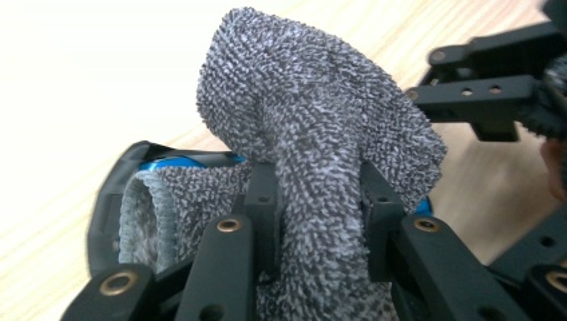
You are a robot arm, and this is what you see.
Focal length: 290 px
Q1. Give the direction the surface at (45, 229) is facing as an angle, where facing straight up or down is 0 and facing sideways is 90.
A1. 0°

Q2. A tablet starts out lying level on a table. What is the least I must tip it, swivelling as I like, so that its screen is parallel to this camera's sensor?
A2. 31°

